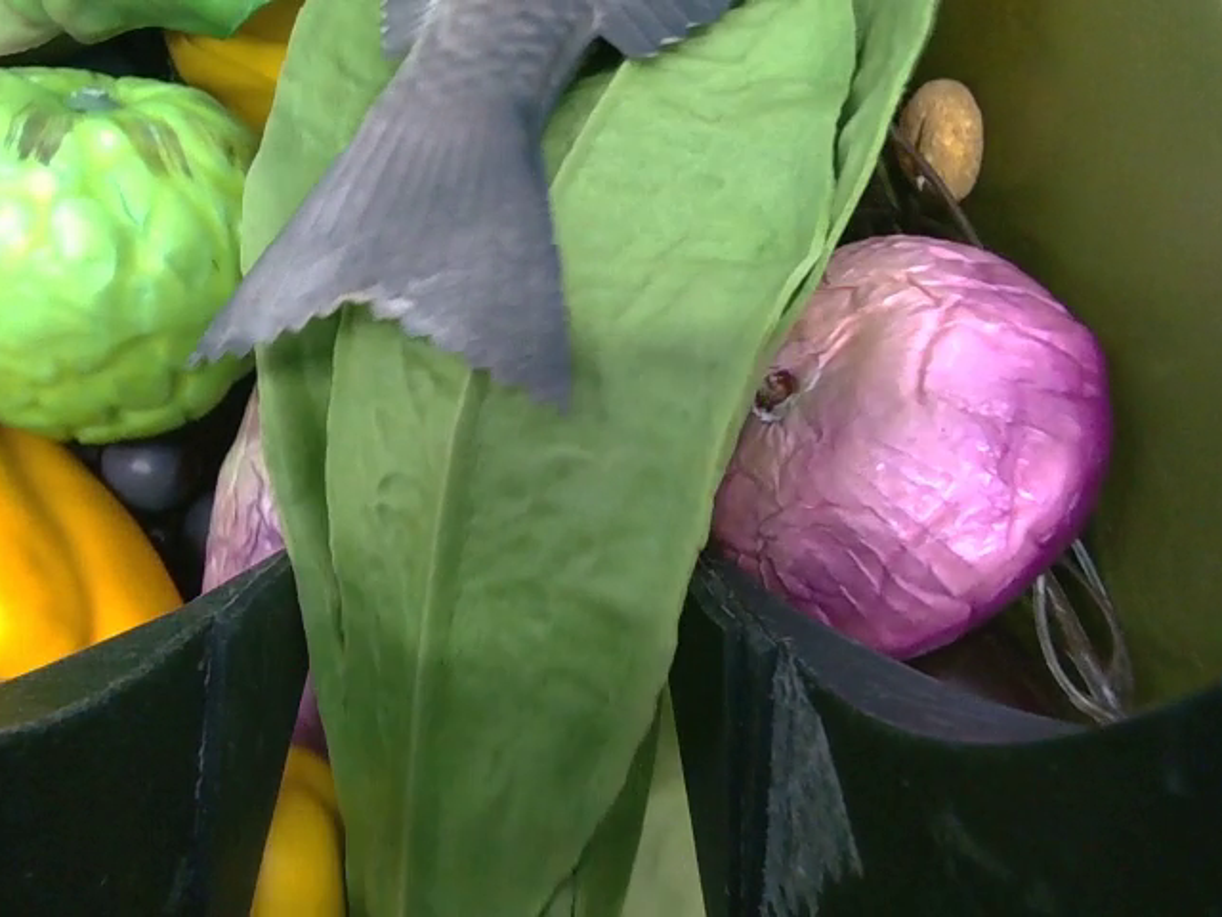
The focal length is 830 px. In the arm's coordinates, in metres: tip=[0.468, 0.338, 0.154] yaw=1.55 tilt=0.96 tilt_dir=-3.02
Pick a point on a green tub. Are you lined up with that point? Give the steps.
Green tub: at (1213, 287)
Where the gripper would land if lowered vertically: (487, 562)
Offset right in the picture ≈ 0.108 m
Offset up in the picture ≈ 0.038 m
Picture right, in the arm's axes = (cos(yaw), sin(yaw)) = (cos(1.55), sin(1.55)) = (0.021, 1.000)
Picture up, in the arm's axes = (-sin(yaw), cos(yaw)) = (-1.000, 0.021)
Move = offset right · picture right + offset up · picture up = 0.108 · (0.021, 1.000) + 0.038 · (-1.000, 0.021) = (-0.036, 0.109) m
Goal = tip + move = (0.468, 0.338) + (-0.036, 0.109) = (0.432, 0.447) m
Distance to move = √((-0.036)² + 0.109²) = 0.115 m
Lined up (within 0.02 m)? 0.115 ≥ 0.02, so no
